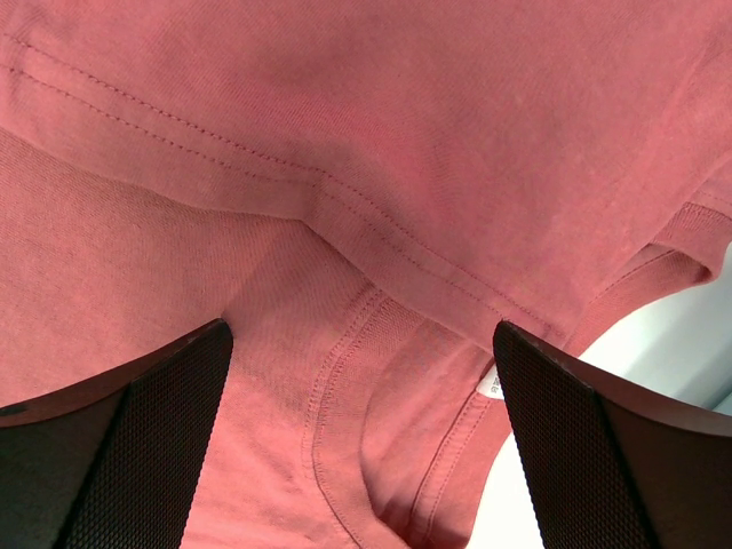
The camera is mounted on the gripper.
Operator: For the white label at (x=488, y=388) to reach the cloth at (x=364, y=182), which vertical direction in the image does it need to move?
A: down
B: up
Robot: B: up
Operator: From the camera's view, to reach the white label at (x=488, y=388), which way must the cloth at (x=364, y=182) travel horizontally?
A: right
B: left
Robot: A: right
